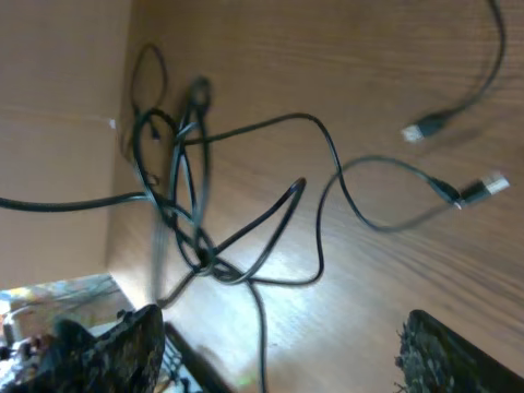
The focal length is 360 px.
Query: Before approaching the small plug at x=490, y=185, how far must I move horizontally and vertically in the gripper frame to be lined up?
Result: Move the gripper 161 mm right and 38 mm down.
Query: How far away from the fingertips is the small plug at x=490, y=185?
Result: Estimated at 251 mm.
